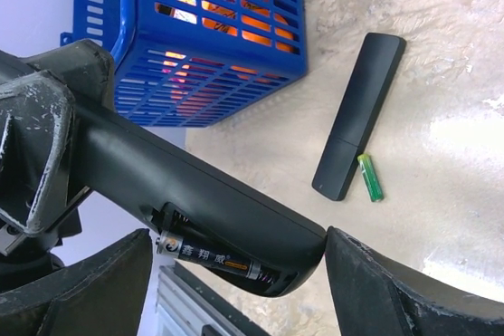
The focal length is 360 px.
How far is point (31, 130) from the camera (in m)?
0.13
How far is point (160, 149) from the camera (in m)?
0.13
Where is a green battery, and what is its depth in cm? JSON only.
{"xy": [371, 179], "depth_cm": 30.6}
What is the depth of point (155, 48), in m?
0.27
